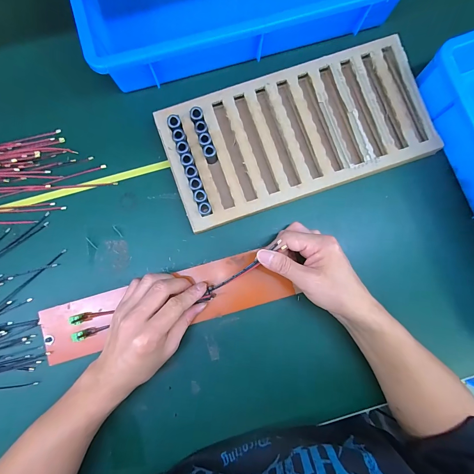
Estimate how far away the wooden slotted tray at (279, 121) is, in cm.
39.5
